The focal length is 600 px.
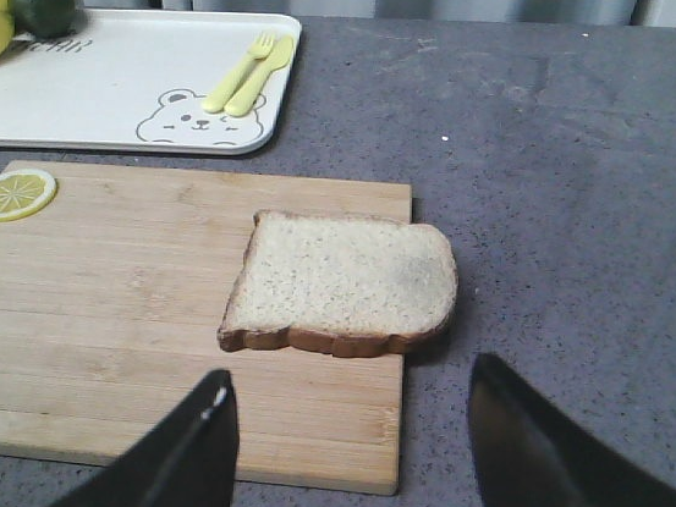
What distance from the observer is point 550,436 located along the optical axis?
0.270 feet

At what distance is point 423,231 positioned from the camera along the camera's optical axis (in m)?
0.398

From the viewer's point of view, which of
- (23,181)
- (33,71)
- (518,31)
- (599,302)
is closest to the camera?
(599,302)

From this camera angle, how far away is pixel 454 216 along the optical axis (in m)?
0.461

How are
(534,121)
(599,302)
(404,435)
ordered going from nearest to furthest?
(404,435), (599,302), (534,121)

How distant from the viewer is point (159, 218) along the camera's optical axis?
17.29 inches

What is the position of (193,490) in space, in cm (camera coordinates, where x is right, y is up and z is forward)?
(-2.0, -3.3, 8.5)

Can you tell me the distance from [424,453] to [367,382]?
1.89 inches

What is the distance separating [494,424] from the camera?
97mm

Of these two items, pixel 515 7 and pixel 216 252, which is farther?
pixel 515 7

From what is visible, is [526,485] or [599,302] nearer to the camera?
[526,485]

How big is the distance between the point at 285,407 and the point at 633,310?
0.234 metres

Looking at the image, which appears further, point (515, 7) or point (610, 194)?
point (515, 7)

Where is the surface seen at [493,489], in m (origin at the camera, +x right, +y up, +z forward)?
(0.026, -0.039, 0.101)

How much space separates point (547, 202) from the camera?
47.1 centimetres

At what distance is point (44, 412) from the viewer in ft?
1.084

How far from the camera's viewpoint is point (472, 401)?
11.0 cm

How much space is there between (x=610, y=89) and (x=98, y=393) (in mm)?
530

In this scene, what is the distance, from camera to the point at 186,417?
0.306ft

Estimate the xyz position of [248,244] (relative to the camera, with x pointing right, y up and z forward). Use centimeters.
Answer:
(-5.9, 0.6, 39.6)

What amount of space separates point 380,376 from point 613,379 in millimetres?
139

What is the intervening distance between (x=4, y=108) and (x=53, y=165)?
0.446ft

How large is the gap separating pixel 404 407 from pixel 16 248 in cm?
28.3
